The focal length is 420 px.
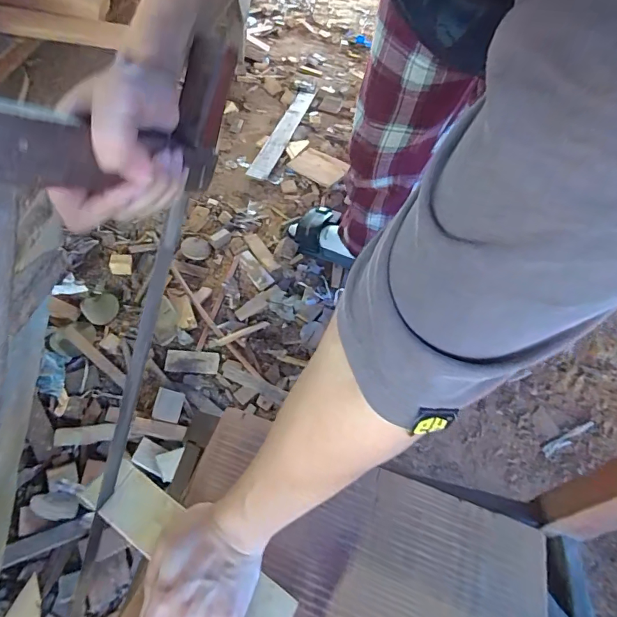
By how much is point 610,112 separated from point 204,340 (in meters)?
0.979

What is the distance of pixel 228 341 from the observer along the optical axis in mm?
1024

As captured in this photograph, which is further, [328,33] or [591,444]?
[328,33]

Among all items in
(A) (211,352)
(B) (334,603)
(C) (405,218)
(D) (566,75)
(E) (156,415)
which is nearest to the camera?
(D) (566,75)

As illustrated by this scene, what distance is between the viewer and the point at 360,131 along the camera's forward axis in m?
0.680

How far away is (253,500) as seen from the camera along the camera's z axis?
1.075 ft

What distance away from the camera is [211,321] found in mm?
1041

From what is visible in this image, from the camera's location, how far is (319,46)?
2.189 meters

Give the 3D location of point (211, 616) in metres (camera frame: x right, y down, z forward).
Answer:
(-0.082, 0.243, 0.354)

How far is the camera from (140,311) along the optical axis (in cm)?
104.1

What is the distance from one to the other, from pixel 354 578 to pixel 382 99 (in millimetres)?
586

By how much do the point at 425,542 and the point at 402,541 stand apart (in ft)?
0.068

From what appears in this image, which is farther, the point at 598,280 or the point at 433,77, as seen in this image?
the point at 433,77

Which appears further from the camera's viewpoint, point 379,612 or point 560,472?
point 560,472

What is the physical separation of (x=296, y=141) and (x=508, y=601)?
1457mm

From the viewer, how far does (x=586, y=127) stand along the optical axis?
4.22 inches

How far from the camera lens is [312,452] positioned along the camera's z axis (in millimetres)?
257

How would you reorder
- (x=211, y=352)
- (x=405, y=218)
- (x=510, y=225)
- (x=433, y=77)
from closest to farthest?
(x=510, y=225)
(x=405, y=218)
(x=433, y=77)
(x=211, y=352)

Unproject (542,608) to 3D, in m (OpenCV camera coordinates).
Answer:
(0.196, 0.254, 0.416)

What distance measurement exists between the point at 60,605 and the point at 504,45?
0.947 m

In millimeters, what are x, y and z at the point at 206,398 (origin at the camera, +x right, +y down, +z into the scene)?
(-239, 198, 953)

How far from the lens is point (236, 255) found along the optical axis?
1.162 m

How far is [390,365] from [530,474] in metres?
0.943
